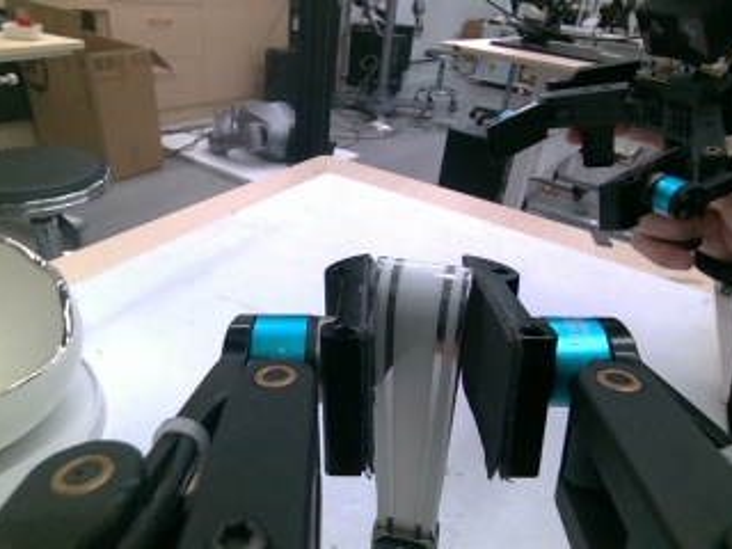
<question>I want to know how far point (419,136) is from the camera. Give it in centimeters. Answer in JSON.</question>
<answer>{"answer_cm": 332.9}</answer>
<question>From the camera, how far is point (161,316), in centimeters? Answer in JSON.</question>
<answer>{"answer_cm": 40.3}</answer>
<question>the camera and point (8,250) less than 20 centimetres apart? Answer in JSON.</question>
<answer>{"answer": false}</answer>
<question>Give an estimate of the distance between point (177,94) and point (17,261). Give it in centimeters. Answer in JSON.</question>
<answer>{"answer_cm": 305.6}</answer>
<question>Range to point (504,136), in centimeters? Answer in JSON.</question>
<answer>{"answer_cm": 29.6}</answer>
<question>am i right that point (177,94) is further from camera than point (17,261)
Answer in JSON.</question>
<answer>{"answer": true}</answer>
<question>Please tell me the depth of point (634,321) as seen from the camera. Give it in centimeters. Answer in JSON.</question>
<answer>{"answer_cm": 46.9}</answer>
